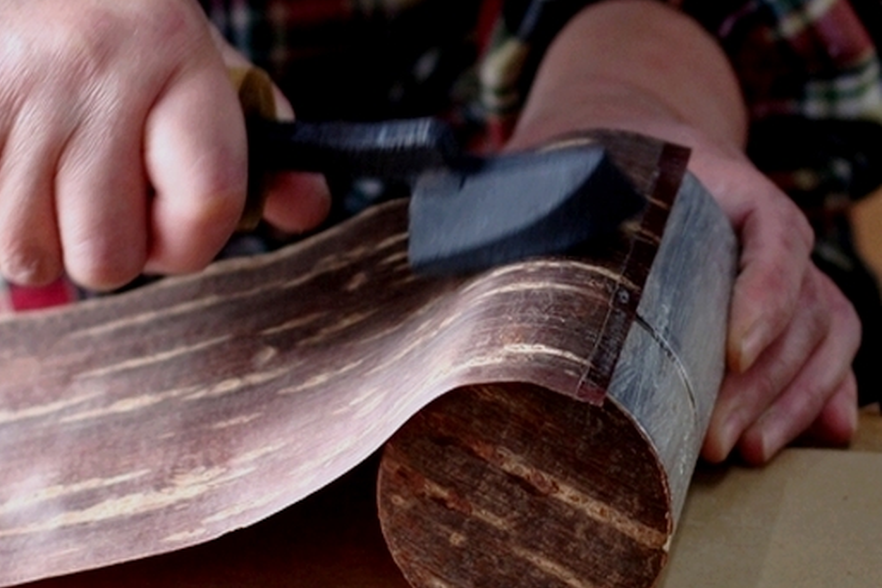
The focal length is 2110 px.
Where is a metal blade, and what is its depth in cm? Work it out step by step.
Location: (516, 208)
Opposite edges: (410, 232), (631, 183)
Size in the image = √((631 − 410)² + (232 − 183)²) = 226 px
Actual size ≈ 6.0 cm
Distance = focal length × actual size ÷ size in the image = 2110 × 6.0 ÷ 226 = 56.0 cm
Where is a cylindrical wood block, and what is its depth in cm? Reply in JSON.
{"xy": [568, 463], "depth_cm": 52.9}
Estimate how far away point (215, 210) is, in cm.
58.4
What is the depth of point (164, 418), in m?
0.614
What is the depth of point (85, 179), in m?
0.582
